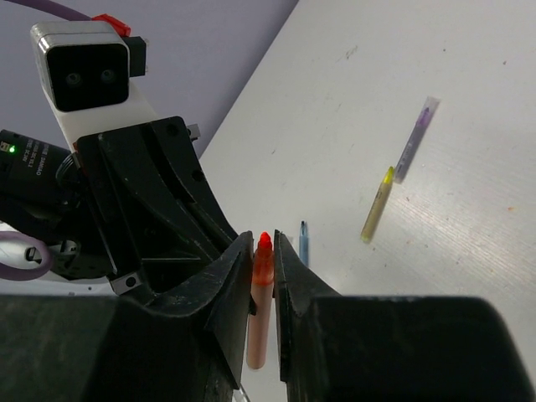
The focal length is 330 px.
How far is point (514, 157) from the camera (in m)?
0.348
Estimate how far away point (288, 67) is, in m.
0.675
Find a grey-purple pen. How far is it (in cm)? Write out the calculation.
Position in the image: (430, 105)
Edge pixels: (395, 182), (434, 98)
Size in pixels = sqrt((434 - 395)^2 + (182 - 98)^2) = 93 px
Physical size: about 12.3 cm
Distance from the camera = focal length * physical size / size in pixels = 330 * 12.3 / 93 = 43.6 cm
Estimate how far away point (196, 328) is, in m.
0.054
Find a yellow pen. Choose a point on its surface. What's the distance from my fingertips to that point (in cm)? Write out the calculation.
Where the fingertips would meet: pixel (262, 240), depth: about 14.9 cm
Yellow pen: pixel (382, 194), depth: about 43.2 cm
Forward = object depth - fingertip depth = 43.2 - 14.9 = 28.3 cm
Right of the fingertips: about 14.6 cm
Down from the fingertips: about -2.4 cm
Straight-line distance = sqrt(forward^2 + right^2 + down^2) = sqrt(28.3^2 + 14.6^2 + (-2.4)^2) = 31.9 cm
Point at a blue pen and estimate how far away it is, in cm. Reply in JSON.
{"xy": [304, 234], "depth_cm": 50.0}
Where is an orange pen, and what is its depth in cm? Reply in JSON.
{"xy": [263, 260], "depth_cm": 14.2}
